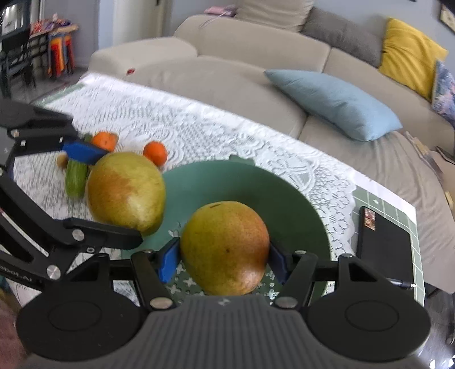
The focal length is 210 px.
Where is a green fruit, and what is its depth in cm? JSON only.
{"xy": [225, 241], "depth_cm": 11.0}
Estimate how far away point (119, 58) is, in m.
0.746
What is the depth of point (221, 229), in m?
0.113
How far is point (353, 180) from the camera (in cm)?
41.7
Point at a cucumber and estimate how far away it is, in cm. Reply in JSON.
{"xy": [76, 173], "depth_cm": 26.4}
